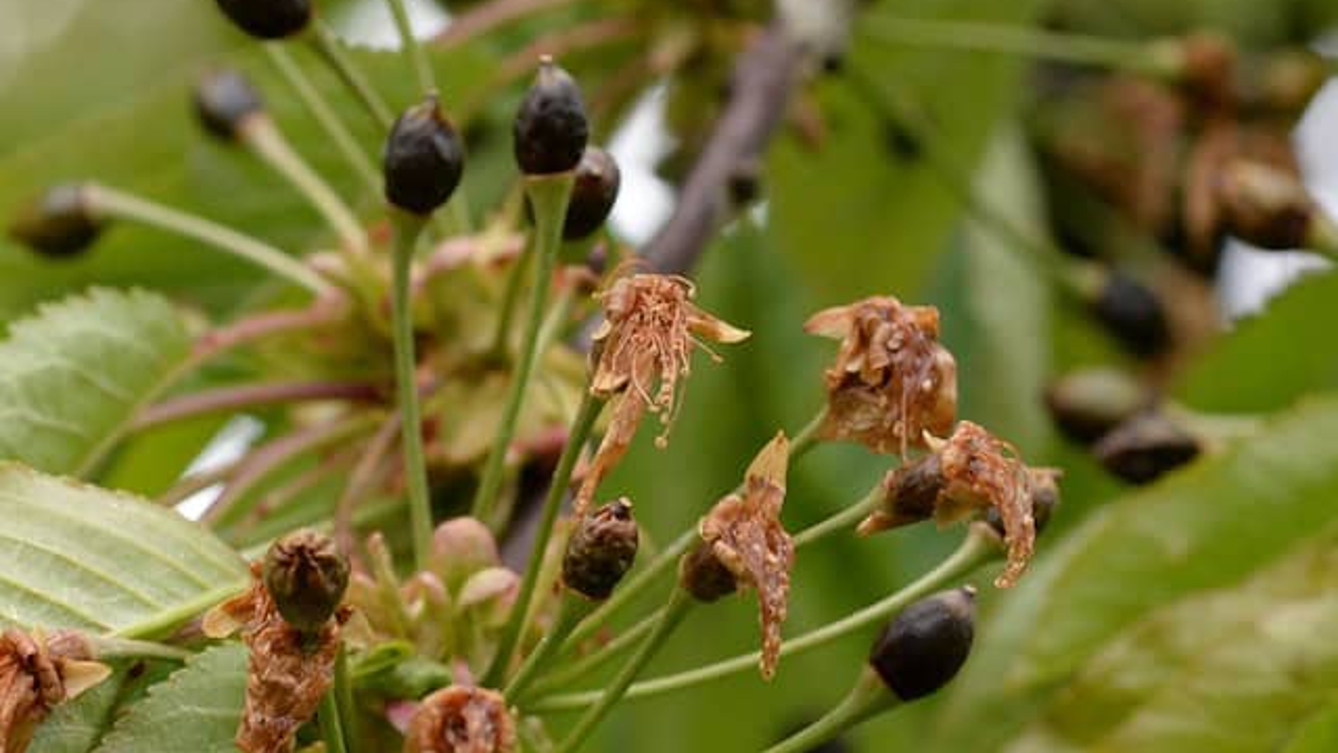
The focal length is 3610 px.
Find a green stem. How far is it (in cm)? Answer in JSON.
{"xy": [801, 643], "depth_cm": 23.4}
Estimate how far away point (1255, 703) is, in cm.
29.3
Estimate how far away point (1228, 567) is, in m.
0.309
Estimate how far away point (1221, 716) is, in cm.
29.4
